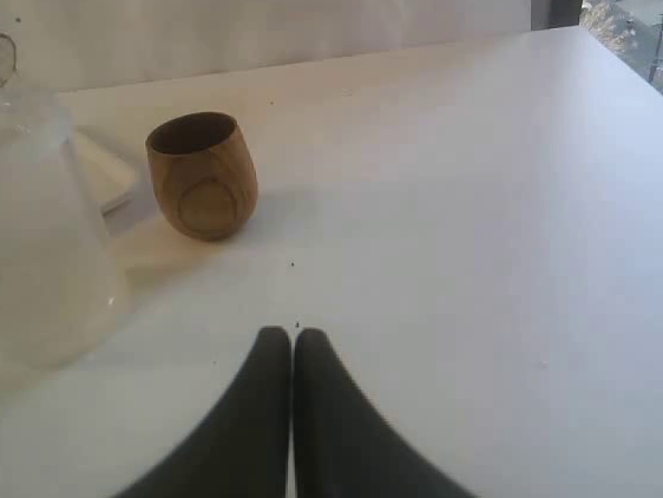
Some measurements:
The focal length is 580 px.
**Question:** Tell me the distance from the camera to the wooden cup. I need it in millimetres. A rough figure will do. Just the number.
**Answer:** 416

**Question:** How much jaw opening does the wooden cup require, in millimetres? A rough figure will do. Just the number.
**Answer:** 78

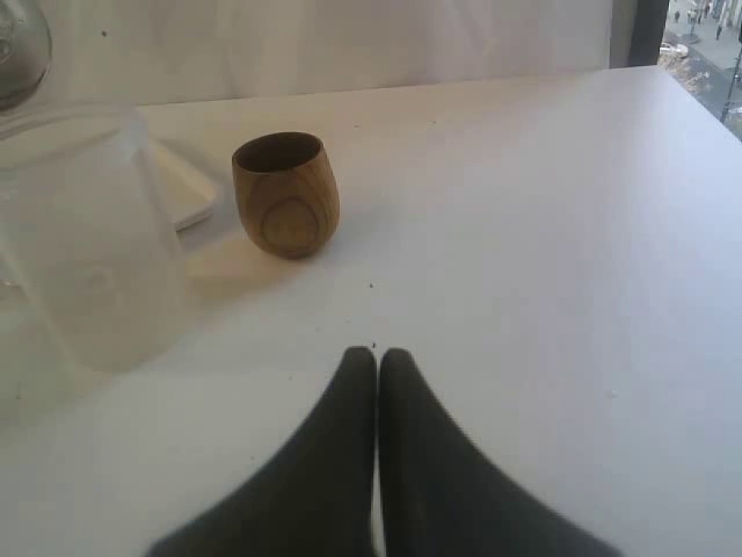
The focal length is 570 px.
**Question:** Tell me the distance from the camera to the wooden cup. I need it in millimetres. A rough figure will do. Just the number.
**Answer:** 416

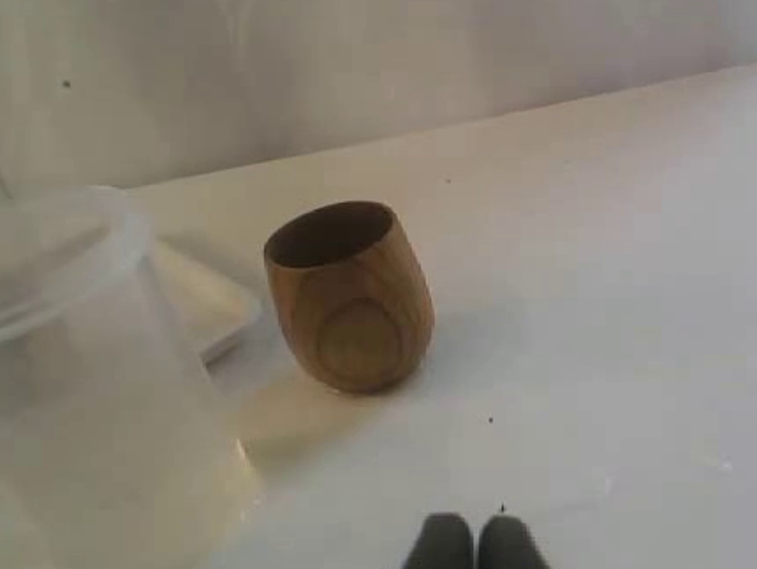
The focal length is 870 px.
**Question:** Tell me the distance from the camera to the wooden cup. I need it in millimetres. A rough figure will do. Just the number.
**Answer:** 423

